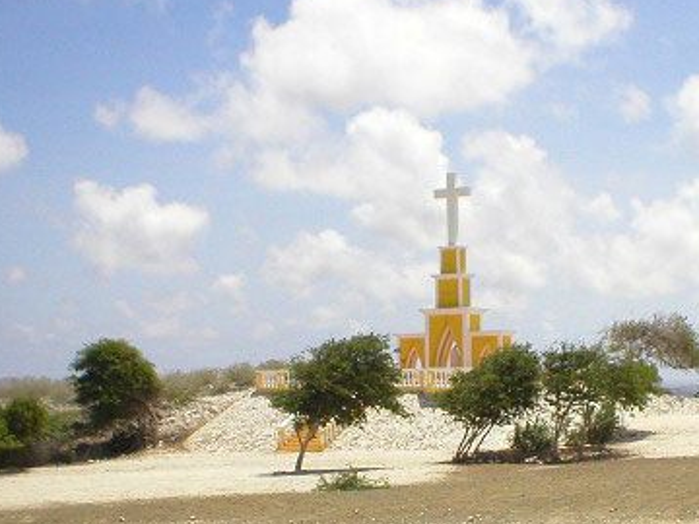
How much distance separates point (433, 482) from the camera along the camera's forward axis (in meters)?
21.5

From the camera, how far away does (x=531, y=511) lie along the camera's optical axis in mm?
15076

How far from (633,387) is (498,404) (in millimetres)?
4031

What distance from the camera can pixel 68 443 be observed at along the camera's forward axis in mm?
40205

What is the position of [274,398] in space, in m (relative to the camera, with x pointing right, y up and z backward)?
(-2.18, -4.05, -28.86)

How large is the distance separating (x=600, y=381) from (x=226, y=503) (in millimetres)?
12883

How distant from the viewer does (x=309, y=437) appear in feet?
96.3

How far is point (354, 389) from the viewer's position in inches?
1111

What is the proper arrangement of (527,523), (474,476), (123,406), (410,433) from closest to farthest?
(527,523)
(474,476)
(410,433)
(123,406)

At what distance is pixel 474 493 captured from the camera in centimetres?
1802

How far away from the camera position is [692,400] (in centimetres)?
4319

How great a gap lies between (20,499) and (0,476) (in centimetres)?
1042

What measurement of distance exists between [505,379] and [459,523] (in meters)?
14.1

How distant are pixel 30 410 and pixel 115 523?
69.1ft

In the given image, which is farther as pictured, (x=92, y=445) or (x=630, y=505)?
(x=92, y=445)

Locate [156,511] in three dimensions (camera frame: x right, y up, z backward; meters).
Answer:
(-3.52, -4.58, -18.08)

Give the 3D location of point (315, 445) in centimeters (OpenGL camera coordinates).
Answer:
(-120, -657, -3478)

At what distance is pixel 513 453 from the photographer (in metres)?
27.9

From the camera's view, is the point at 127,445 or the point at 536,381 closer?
the point at 536,381

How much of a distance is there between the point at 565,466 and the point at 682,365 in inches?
1133

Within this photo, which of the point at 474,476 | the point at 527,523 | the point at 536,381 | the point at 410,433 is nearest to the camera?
the point at 527,523

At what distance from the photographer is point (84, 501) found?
21.5 m
